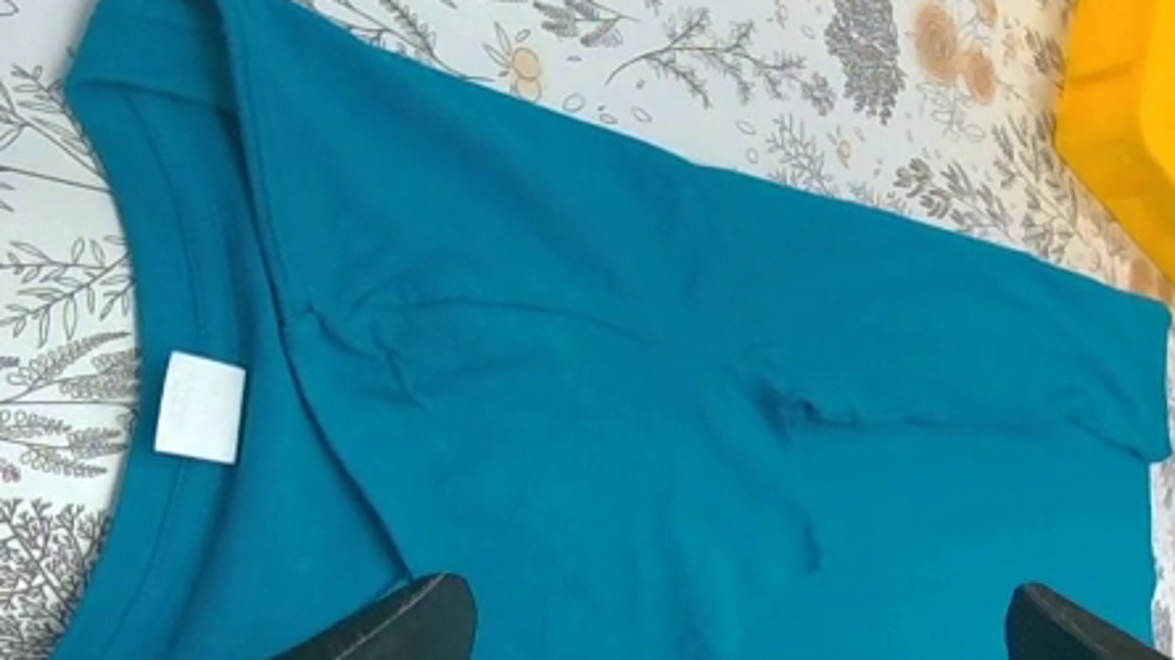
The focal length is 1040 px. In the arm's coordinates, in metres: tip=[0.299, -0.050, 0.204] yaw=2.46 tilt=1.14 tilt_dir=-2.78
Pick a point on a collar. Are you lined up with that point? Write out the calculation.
Collar: pixel (130, 146)
Spot straight below the gripper: (231, 549)
Error right in the image ≈ -0.026 m
Error up in the image ≈ 0.101 m
Image right, in the arm's axes = (cos(yaw), sin(yaw)) = (cos(2.46), sin(2.46)) = (-0.777, 0.630)
Image up, in the arm's axes = (-sin(yaw), cos(yaw)) = (-0.630, -0.777)
Move = error right × image right + error up × image up = -0.026 × (-0.777, 0.630) + 0.101 × (-0.630, -0.777) = (-0.043, -0.095) m
New position = tip + move = (0.299, -0.050) + (-0.043, -0.095) = (0.256, -0.145) m
Distance to move = √((-0.043)² + (-0.095)²) = 0.104 m
Lined up (within 0.02 m)? 0.104 ≥ 0.02, so no
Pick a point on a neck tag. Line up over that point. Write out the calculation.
Neck tag: pixel (196, 407)
Spot straight below the gripper: (231, 549)
Error right in the image ≈ -0.010 m
Error up in the image ≈ 0.037 m
Image right, in the arm's axes = (cos(yaw), sin(yaw)) = (cos(2.46), sin(2.46)) = (-0.777, 0.630)
Image up, in the arm's axes = (-sin(yaw), cos(yaw)) = (-0.630, -0.777)
Move = error right × image right + error up × image up = -0.010 × (-0.777, 0.630) + 0.037 × (-0.630, -0.777) = (-0.016, -0.035) m
New position = tip + move = (0.299, -0.050) + (-0.016, -0.035) = (0.283, -0.085) m
Distance to move = √((-0.016)² + (-0.035)²) = 0.038 m
Already lined up (within 0.02 m)? 0.038 ≥ 0.02, so no
